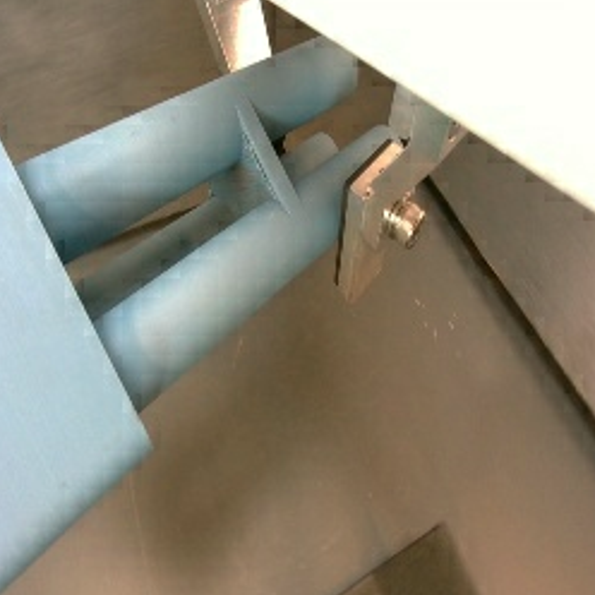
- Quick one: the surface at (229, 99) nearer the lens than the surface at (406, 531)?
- Yes
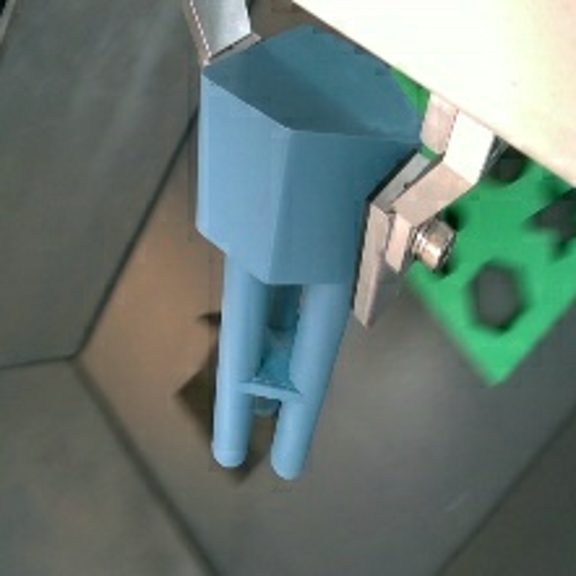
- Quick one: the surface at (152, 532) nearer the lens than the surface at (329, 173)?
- No
